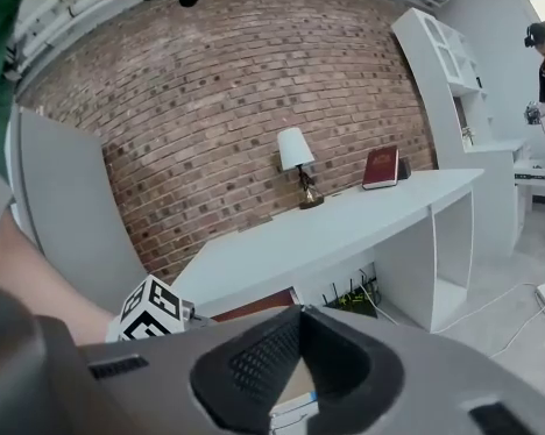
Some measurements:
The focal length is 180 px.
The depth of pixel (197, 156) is 86.7 centimetres.
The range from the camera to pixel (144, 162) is 83.5 centimetres.
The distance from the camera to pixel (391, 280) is 82.1 centimetres.
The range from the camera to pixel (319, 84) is 86.9 centimetres.
